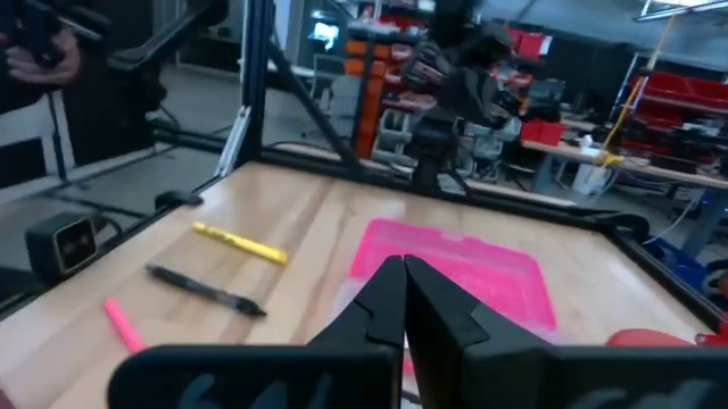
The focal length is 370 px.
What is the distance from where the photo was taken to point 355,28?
2.454 m

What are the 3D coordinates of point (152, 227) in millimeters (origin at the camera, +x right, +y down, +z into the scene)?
(-263, 27, 452)

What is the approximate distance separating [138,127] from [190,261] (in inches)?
19.57

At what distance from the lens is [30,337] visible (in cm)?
27.9

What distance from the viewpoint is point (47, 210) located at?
1928 mm

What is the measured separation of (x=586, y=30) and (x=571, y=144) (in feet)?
7.585

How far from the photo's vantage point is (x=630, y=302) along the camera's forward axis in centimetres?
49.0

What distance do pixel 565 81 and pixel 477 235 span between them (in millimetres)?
3805

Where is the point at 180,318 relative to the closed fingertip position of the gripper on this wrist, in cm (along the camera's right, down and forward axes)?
(-17.5, 8.2, 21.5)

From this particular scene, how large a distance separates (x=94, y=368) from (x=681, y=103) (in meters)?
4.560

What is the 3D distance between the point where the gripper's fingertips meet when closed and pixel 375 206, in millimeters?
532

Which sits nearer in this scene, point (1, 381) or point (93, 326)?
point (1, 381)

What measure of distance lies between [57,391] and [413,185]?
598mm

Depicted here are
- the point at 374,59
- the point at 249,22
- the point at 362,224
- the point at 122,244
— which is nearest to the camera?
the point at 122,244

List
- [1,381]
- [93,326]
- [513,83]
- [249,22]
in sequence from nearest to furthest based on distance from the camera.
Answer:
[1,381]
[93,326]
[249,22]
[513,83]

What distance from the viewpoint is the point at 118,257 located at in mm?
386

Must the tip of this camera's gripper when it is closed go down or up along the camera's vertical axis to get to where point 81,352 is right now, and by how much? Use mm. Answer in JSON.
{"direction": "down", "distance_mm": 93}

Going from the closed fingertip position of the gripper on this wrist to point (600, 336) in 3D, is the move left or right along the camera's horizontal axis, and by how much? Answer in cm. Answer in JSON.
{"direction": "right", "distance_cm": 25.1}

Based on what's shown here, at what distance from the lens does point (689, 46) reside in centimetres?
369.0

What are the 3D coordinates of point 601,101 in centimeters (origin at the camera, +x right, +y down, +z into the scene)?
(233.4, -103.6, 361.3)

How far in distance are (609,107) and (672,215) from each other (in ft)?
3.941

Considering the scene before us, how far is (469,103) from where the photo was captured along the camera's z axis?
46.6 cm

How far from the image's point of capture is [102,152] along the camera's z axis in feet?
8.090

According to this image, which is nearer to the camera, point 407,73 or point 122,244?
point 122,244

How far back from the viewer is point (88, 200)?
210.6 cm

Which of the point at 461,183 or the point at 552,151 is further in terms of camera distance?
the point at 552,151

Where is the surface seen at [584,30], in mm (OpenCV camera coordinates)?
(2275, -1836, 3794)
